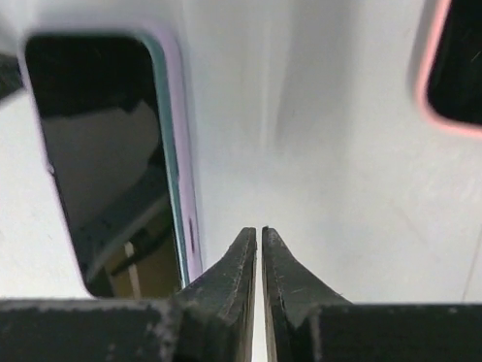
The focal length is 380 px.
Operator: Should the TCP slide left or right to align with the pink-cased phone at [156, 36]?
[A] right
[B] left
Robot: B
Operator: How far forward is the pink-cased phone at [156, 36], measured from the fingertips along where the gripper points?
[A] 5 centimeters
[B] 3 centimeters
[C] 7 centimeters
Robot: C
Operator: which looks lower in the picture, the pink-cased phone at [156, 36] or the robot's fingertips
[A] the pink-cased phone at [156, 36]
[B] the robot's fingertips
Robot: B
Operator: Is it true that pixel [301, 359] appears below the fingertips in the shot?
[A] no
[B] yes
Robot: B
